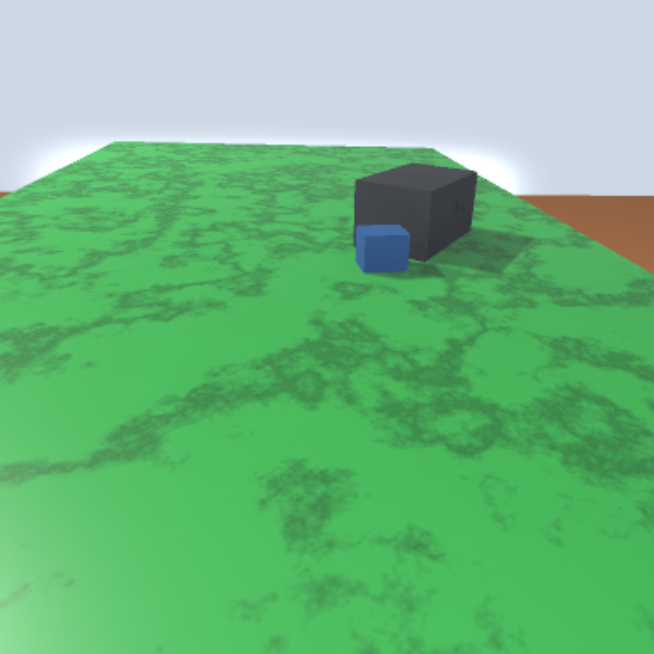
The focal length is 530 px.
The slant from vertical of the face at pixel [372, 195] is 0 degrees.
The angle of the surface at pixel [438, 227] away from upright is 0 degrees.
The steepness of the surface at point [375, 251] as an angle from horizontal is 90 degrees.
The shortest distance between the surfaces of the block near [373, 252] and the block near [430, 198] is 0.6 centimeters.
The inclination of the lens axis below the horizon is 27 degrees.
